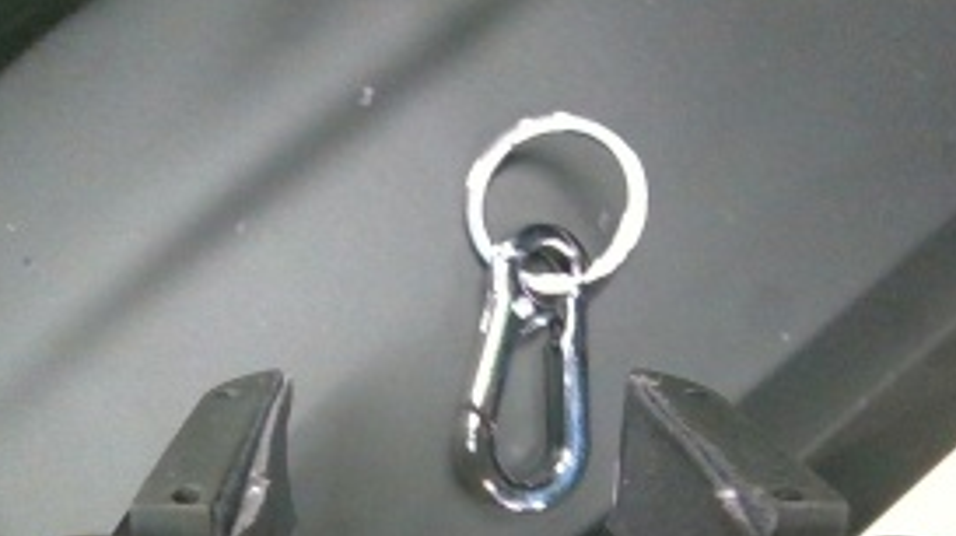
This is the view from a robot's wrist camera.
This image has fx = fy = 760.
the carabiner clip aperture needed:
1.9 cm
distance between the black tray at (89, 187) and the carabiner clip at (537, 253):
8.1 cm
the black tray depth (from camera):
13.5 cm
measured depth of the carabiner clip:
13.7 cm
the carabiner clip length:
4.9 cm
